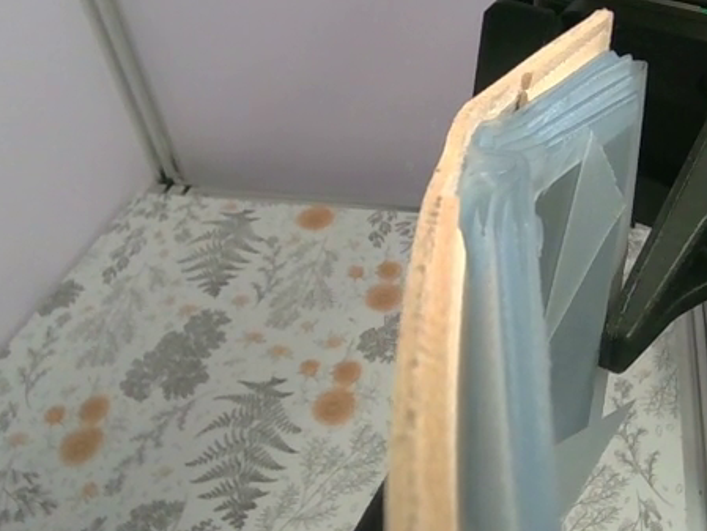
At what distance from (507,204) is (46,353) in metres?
0.785

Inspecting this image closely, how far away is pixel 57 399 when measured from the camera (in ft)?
2.375

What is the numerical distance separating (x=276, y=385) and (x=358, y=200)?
30.2 centimetres

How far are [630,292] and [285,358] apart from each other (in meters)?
0.593

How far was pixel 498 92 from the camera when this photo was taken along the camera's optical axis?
9.0 centimetres

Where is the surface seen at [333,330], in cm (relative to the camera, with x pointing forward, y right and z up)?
(72.9, -1.9, -6.7)

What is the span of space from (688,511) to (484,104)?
0.548 metres

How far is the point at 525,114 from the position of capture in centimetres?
9.0

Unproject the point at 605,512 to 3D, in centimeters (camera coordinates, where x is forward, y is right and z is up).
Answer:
(53.3, 20.4, -20.0)

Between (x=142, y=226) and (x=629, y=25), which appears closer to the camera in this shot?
(x=629, y=25)

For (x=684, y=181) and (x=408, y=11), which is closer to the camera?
(x=684, y=181)

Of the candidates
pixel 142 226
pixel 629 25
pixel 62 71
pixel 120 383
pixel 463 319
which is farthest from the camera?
pixel 142 226

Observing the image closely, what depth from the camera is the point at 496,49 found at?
6.87 inches

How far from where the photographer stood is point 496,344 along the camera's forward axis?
0.059 m

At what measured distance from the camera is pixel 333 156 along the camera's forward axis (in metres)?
0.923

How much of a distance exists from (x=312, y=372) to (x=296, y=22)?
16.05 inches

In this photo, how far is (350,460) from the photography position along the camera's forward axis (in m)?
0.612

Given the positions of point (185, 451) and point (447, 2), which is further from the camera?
point (447, 2)

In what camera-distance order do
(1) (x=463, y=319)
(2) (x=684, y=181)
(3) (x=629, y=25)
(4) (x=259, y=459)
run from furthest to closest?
(4) (x=259, y=459)
(3) (x=629, y=25)
(2) (x=684, y=181)
(1) (x=463, y=319)

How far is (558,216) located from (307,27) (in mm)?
767

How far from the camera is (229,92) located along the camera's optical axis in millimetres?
902

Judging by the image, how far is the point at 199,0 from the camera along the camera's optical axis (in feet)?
2.704

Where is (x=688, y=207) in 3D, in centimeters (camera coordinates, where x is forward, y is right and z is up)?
(14.2, 7.4, 1.3)
